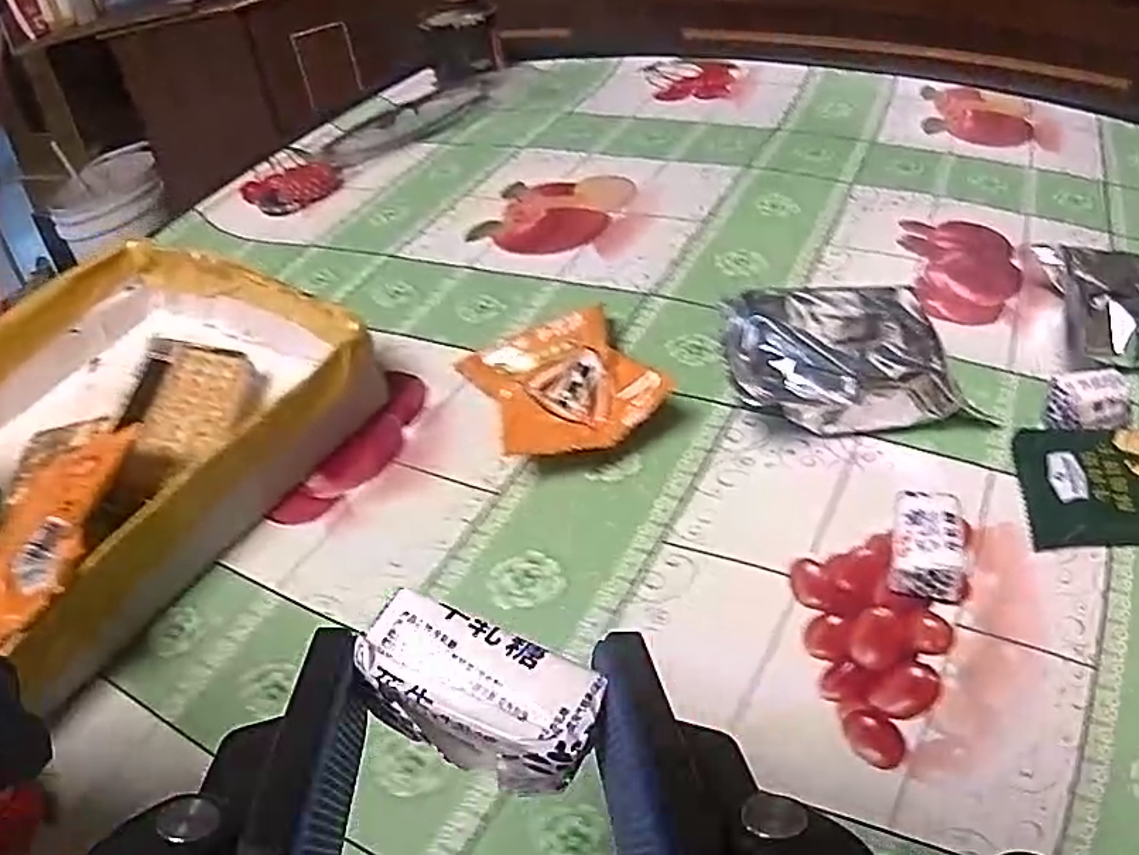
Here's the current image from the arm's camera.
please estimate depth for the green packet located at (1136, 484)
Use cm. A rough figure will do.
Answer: About 22 cm.
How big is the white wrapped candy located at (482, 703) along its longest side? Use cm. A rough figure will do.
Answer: 3 cm, roughly.
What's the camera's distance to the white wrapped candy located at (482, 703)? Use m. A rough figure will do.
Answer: Around 0.11 m.
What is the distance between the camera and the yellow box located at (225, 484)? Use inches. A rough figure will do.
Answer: The depth is 11 in.
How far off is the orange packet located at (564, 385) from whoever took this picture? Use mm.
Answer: It's 312 mm away.
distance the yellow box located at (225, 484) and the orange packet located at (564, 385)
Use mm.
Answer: 124 mm
